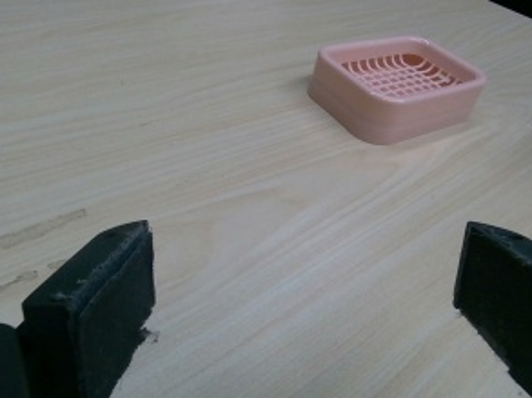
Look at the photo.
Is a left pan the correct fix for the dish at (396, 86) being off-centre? no
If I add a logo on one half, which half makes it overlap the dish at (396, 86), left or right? right
